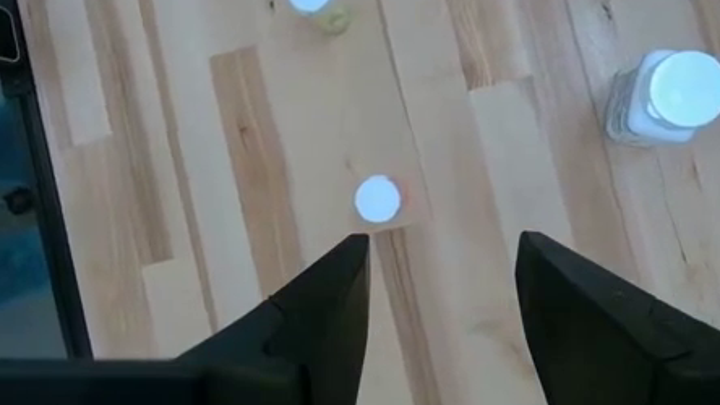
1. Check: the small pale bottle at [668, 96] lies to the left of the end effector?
No.
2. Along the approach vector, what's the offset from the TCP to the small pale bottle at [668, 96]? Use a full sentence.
Ignoring sideways offset, the small pale bottle at [668, 96] is ahead of the fingertips along the tool axis by 0.168 m.
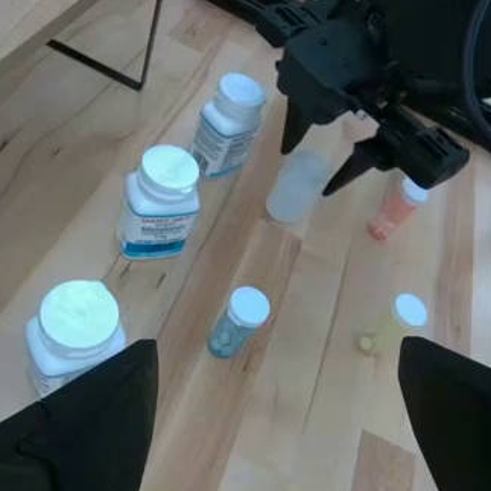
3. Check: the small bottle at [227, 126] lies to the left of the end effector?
Yes.
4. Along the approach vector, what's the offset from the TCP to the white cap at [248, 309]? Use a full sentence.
Ignoring sideways offset, the white cap at [248, 309] is ahead of the fingertips along the tool axis by 0.191 m.
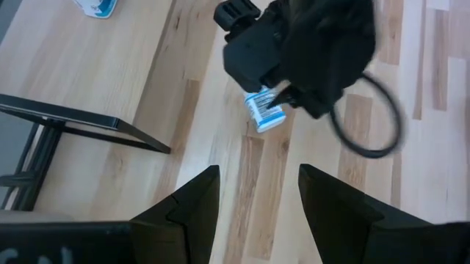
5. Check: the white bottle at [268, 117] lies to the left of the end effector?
No.
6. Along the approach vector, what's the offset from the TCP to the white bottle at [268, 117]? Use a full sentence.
Ignoring sideways offset, the white bottle at [268, 117] is ahead of the fingertips along the tool axis by 0.273 m.
